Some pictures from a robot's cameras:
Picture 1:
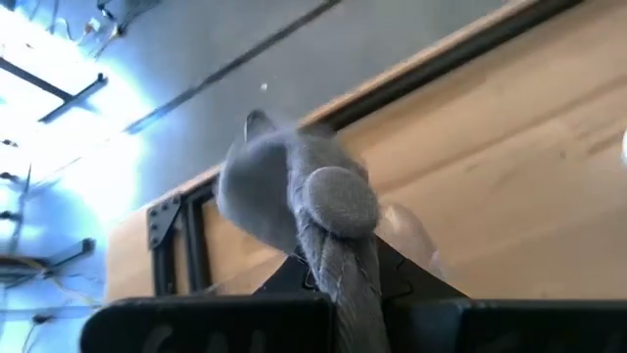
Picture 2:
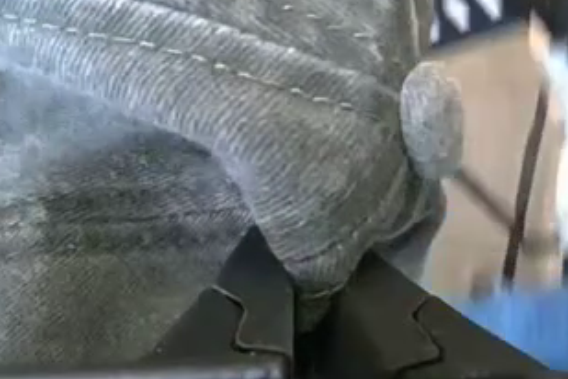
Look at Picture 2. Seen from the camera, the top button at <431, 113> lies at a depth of 9.4 cm.
